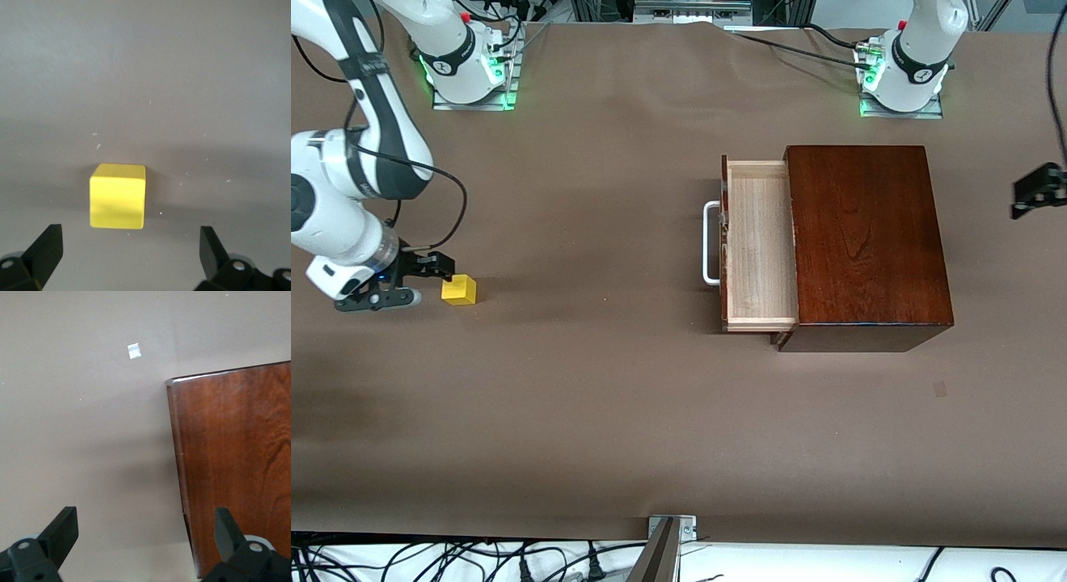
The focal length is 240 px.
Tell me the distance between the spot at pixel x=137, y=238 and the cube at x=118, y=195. Roughly 9.3 cm
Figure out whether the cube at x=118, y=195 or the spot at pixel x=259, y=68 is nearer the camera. The cube at x=118, y=195
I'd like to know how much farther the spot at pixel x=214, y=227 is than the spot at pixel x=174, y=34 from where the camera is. Roughly 3.5 cm
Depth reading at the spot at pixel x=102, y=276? Roughly 27.5 cm
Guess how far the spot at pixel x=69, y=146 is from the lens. Roughly 24.8 cm
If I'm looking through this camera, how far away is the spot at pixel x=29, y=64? Roughly 23.4 cm
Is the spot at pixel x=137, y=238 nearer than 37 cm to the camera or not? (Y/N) Y
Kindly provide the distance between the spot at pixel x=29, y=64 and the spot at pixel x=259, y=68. Roughly 22.9 cm
